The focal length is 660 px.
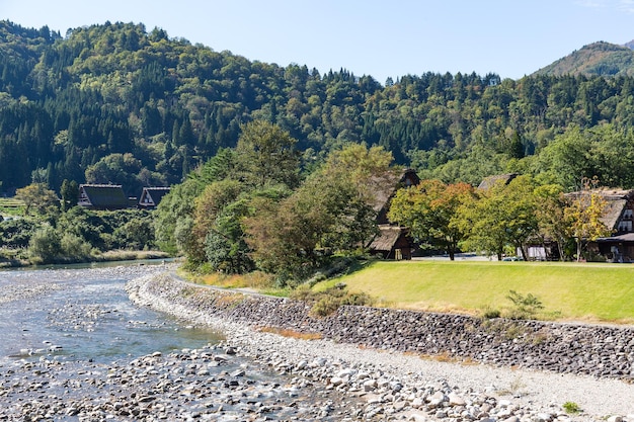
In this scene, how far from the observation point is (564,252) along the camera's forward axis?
53531 millimetres

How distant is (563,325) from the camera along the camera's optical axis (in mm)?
28359

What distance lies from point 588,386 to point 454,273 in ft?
54.0

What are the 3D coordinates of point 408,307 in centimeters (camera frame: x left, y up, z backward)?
(-513, -539, -3669)

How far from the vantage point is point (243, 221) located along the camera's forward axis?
53156 mm

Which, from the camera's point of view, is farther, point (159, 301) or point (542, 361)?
point (159, 301)

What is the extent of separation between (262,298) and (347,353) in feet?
46.8

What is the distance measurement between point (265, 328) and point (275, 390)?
47.0 feet

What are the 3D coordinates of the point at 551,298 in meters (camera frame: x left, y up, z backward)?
(-11.73, -4.36, -32.78)

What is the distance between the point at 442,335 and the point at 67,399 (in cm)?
1713

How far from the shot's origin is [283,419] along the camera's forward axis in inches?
890

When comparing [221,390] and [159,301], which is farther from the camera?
[159,301]

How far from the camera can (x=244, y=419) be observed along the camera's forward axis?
22.6 meters

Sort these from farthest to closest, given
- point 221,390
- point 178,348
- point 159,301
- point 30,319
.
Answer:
point 159,301 → point 30,319 → point 178,348 → point 221,390

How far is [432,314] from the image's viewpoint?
33.8 metres

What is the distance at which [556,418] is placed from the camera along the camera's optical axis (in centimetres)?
2097

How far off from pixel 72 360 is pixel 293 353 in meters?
10.9

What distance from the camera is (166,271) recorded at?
76.0m

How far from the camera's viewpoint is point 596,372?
25.3 m

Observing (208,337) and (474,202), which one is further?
(474,202)

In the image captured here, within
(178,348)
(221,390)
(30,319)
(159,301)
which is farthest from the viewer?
(159,301)

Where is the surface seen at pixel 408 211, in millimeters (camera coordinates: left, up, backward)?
(-7863, 0, -56219)

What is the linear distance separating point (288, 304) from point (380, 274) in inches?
263
